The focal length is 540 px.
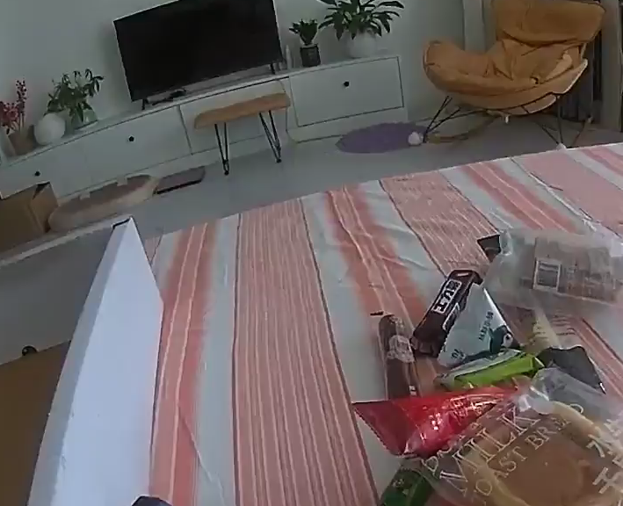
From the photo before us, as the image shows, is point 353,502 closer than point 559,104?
Yes

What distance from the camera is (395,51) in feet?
9.48

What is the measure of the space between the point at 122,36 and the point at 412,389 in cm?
291.7

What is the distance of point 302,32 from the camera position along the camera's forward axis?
9.138 feet

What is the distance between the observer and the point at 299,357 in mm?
414

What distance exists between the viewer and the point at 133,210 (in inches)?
101.92

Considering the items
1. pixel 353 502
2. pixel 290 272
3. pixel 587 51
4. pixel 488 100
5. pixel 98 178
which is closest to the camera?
pixel 353 502

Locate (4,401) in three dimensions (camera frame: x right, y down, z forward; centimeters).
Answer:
(-31.0, 12.9, 46.1)

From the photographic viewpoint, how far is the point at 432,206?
61.9 centimetres

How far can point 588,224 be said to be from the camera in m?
0.52

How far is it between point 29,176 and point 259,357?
2899mm

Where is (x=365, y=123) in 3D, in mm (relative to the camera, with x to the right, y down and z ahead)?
(278, -712, 2901)

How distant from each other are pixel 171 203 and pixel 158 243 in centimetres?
190.3

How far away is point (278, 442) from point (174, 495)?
0.253ft

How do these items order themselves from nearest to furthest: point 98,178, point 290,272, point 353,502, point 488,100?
point 353,502
point 290,272
point 488,100
point 98,178

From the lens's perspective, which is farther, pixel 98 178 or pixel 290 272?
pixel 98 178

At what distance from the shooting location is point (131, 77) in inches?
110.08

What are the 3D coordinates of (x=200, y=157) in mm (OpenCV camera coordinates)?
(-603, -522, 2867)

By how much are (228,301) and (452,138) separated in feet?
7.18

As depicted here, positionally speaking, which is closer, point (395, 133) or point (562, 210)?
point (562, 210)

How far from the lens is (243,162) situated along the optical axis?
2.80m

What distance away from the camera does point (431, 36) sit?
112.71 inches

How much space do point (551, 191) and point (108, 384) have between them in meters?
0.52
